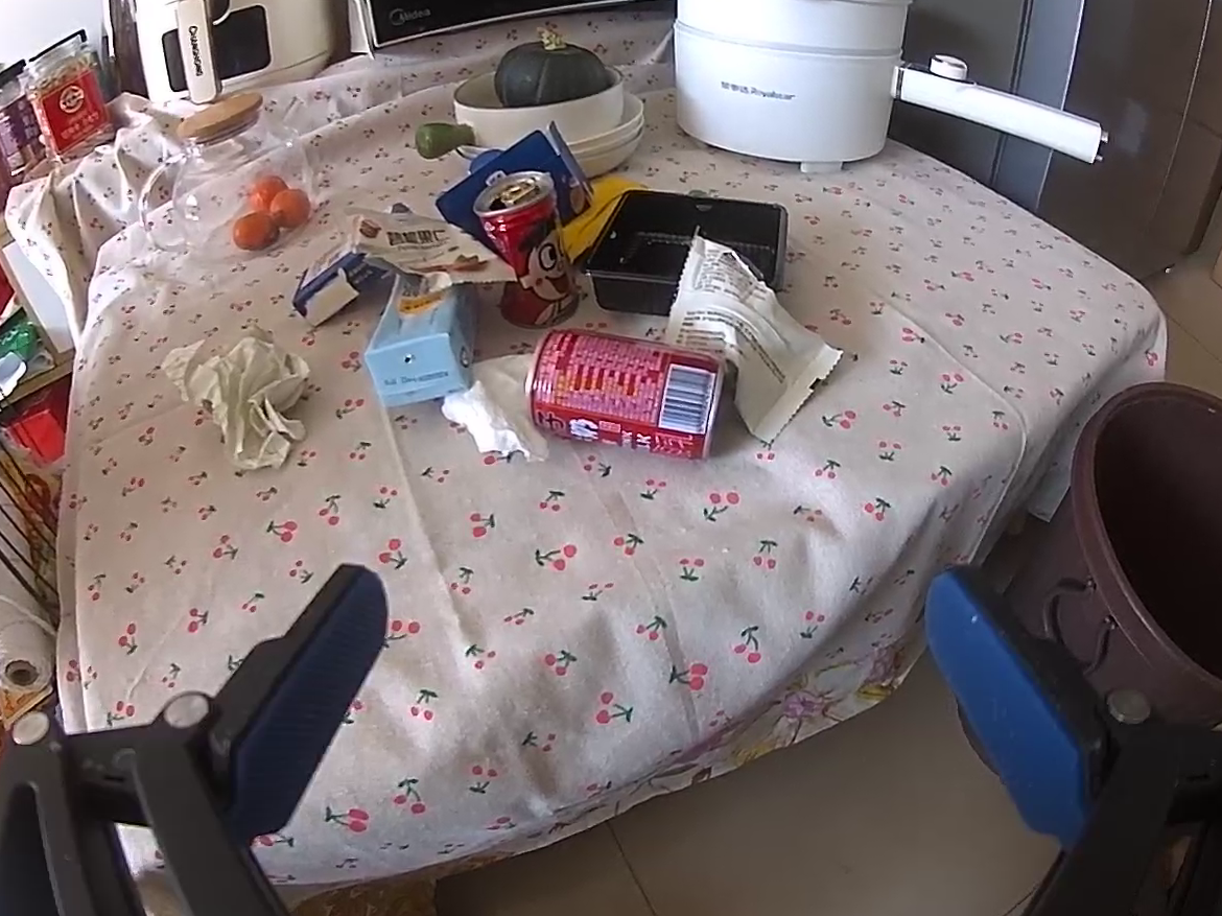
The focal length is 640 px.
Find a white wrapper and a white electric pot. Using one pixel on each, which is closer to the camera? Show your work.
White wrapper: pixel (745, 330), depth ≈ 31.4 cm
White electric pot: pixel (786, 59), depth ≈ 47.7 cm
Compare the depths: 31.4 < 47.7
Answer: white wrapper
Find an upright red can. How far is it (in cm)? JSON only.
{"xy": [531, 247], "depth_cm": 34.9}
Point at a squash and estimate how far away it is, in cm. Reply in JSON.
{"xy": [557, 95], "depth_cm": 49.0}
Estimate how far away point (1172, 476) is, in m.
0.396
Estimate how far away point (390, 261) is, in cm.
34.5
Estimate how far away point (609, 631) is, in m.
0.242
